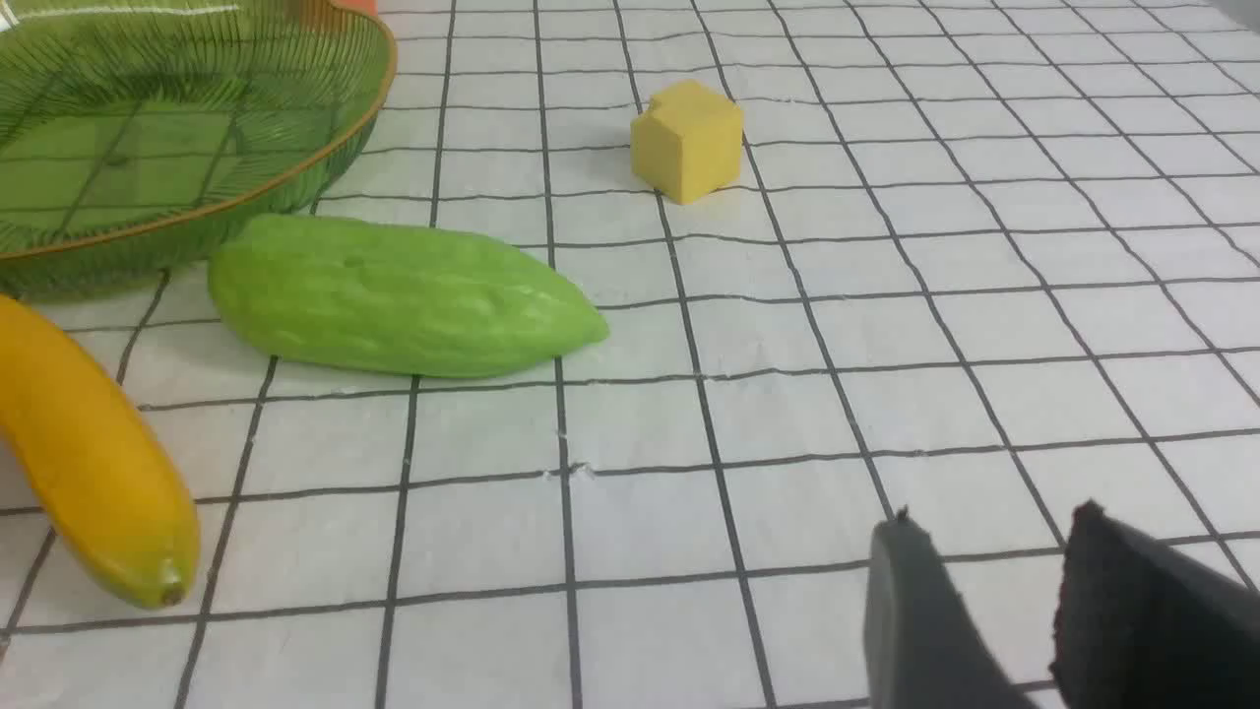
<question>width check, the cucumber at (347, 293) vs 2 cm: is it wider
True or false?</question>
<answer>true</answer>
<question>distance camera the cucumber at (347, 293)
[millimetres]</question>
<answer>278</answer>
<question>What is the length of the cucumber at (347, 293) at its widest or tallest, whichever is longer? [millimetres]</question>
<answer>130</answer>
